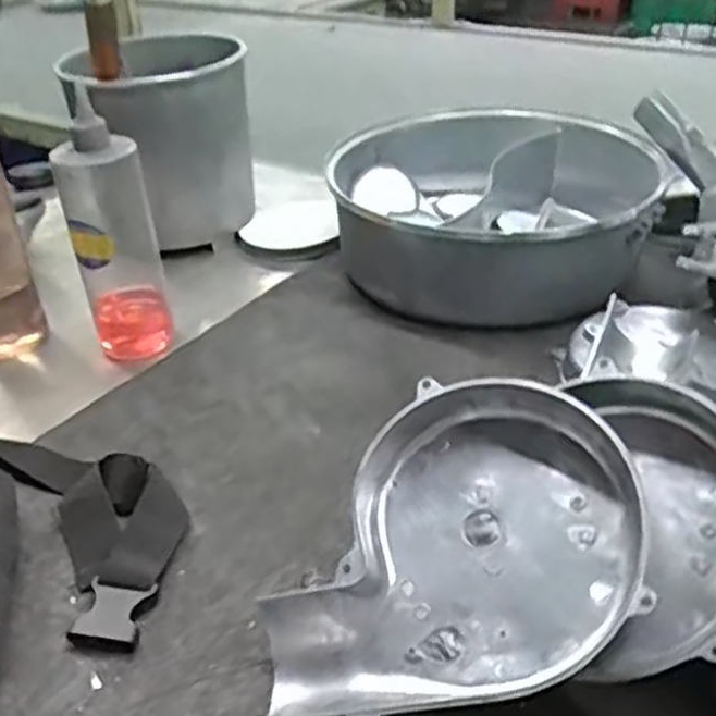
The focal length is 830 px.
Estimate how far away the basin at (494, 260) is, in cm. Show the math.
Edges: (324, 174), (673, 174)
Real size ≈ 31.5 cm
Size in the image = 673 - 324 = 349 px
Distance from the camera = focal length * real size / size in the image = 830 * 31.5 / 349 = 74.9 cm
